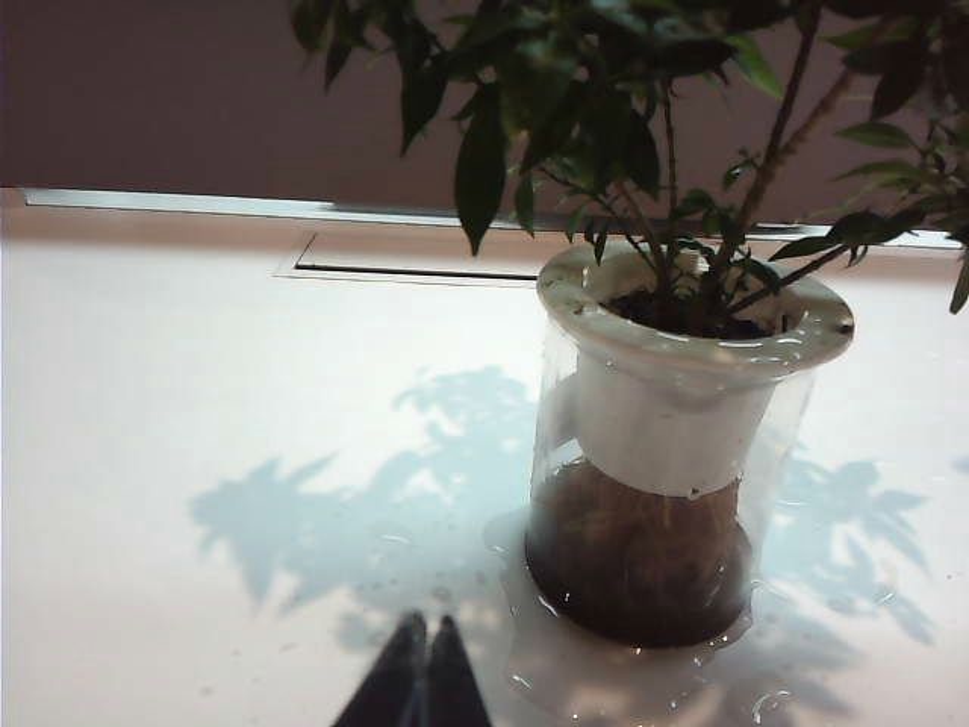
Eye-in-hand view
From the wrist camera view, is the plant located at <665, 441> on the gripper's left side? nope
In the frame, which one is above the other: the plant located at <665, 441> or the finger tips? The plant located at <665, 441> appears above the finger tips in the frame.
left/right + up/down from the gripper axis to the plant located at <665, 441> The gripper should go 0.067 m to the right and 0.060 m down.
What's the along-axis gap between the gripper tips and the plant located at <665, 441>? Close to 0.133 m.
